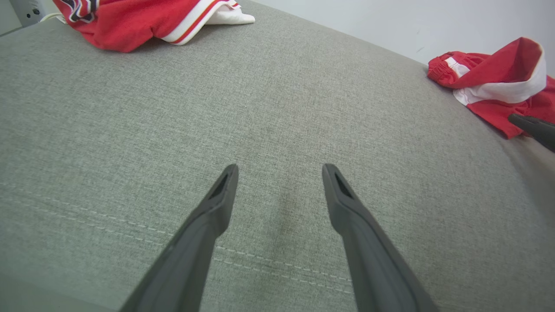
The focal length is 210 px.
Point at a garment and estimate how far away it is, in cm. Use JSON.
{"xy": [501, 83], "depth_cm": 24.6}
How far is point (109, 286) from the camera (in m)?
0.105
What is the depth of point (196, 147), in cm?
15.1
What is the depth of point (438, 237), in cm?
15.3
